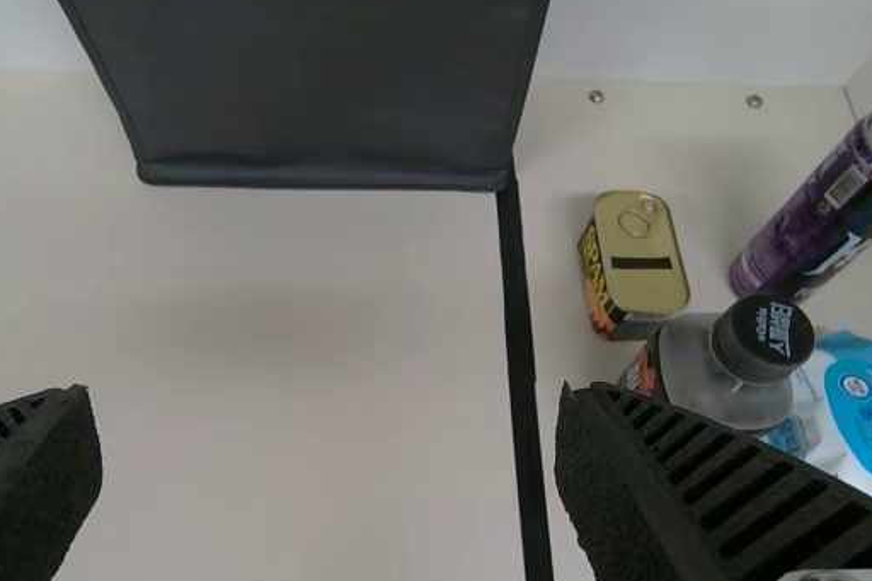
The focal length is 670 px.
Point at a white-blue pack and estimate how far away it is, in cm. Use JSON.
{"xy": [862, 421], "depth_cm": 41.1}
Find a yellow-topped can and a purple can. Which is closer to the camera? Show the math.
Yellow-topped can: at (634, 270), depth ≈ 46.7 cm
Purple can: at (826, 210), depth ≈ 41.6 cm
Compare the depths: 41.6 < 46.7
Answer: purple can
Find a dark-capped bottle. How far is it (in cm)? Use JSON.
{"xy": [733, 362], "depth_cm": 30.9}
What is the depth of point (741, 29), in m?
0.57
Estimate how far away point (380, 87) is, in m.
0.46
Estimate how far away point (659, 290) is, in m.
0.46
